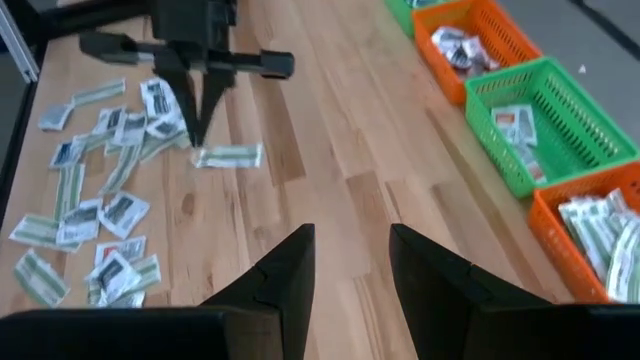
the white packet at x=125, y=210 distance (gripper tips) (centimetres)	40.0
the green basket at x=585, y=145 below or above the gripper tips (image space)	above
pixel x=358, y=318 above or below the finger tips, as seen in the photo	below
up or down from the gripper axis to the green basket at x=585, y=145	down
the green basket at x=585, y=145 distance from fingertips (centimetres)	38.0
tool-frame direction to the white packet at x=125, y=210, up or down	down
